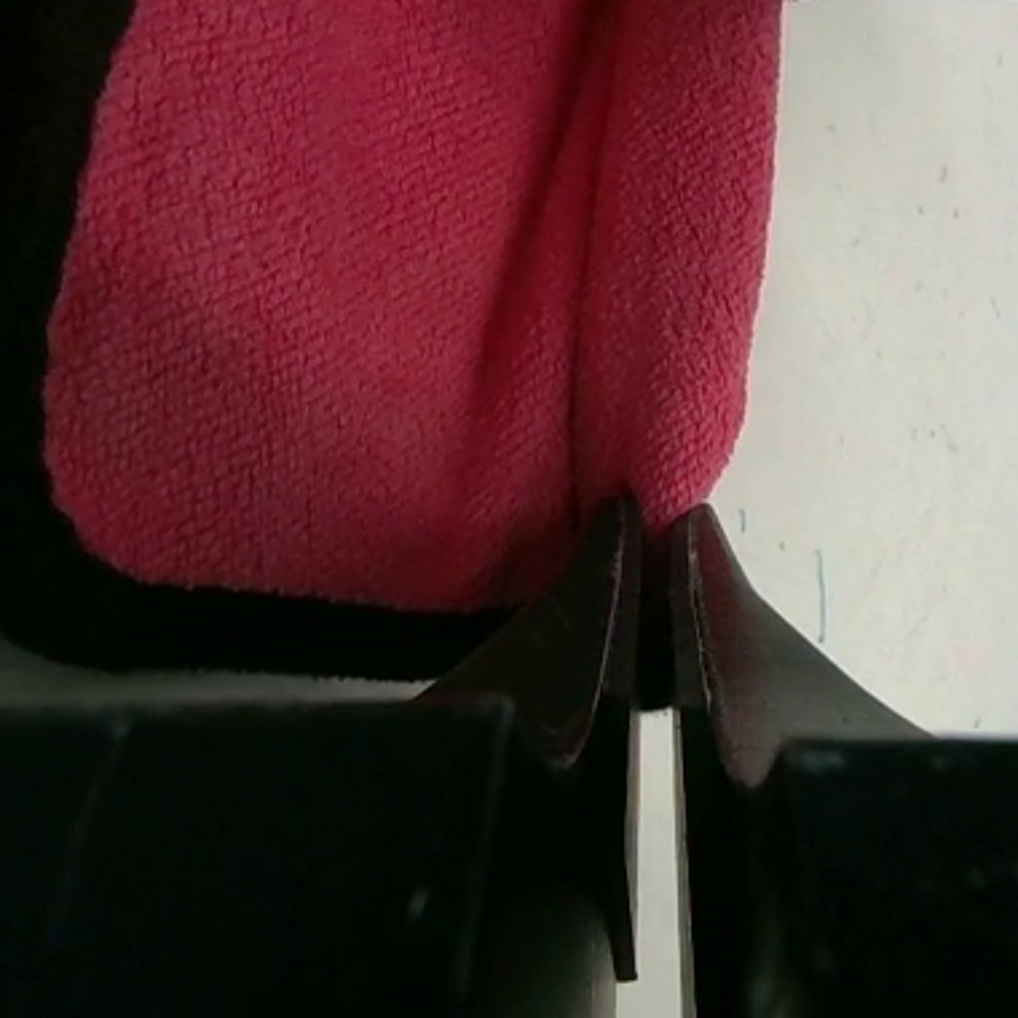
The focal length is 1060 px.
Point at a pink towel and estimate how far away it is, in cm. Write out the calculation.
Location: (411, 298)
Edges: (95, 133), (768, 192)
Size in pixels = sqrt((768 - 95)^2 + (192 - 133)^2) = 676 px
Physical size ≈ 8.6 cm
Depth = focal length * physical size / size in pixels = 1060 * 8.6 / 676 = 13.5 cm
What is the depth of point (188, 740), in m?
0.034
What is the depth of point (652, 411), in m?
0.140
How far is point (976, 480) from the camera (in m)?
0.351
